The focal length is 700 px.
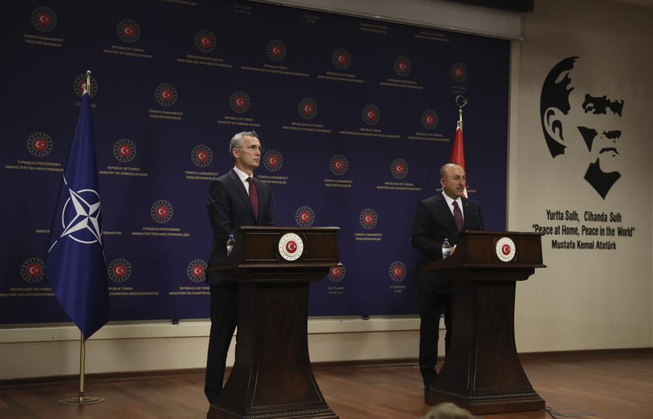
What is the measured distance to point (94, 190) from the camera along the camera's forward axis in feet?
16.6

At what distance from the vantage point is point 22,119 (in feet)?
17.9

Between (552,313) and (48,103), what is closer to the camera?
(48,103)

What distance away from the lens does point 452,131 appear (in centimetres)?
721

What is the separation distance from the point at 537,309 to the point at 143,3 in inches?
199

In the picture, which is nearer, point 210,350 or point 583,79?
point 210,350

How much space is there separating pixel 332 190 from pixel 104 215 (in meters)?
2.10

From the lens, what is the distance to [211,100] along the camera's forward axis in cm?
614

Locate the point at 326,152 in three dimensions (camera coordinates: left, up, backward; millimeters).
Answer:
(3, 545, -6609)

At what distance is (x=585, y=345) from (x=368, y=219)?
10.1ft

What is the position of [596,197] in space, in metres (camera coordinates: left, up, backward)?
(-3.08, 0.14, -7.95)

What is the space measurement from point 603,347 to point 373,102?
12.8 feet

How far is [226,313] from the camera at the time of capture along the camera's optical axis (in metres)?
4.30

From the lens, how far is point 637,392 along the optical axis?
5391 millimetres

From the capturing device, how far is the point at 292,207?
21.1ft

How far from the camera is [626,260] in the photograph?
8125 mm

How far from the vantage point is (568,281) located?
776 cm

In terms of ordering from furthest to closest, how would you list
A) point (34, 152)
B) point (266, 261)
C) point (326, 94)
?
point (326, 94) > point (34, 152) > point (266, 261)

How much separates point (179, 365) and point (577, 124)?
16.5ft

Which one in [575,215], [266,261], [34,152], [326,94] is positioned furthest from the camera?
[575,215]

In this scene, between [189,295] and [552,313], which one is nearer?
[189,295]

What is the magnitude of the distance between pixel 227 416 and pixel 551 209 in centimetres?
499

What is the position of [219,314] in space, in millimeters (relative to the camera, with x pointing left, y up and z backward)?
(662, -650, -4309)
